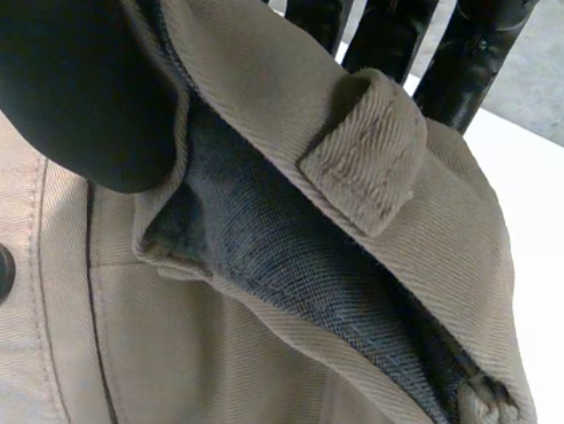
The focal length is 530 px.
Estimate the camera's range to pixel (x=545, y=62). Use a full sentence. The camera is separated from pixel (x=545, y=62) by 0.597 m.
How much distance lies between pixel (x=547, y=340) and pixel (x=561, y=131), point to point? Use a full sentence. Taking depth into account, pixel (x=547, y=340) and pixel (x=561, y=131) are 0.374 m apart.
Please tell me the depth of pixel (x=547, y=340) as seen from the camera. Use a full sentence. The distance between the lens and pixel (x=547, y=340) is 0.331 m.
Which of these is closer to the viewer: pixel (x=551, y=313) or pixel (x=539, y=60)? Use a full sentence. From the camera's viewpoint, the closer of pixel (x=551, y=313) and pixel (x=539, y=60) is pixel (x=551, y=313).
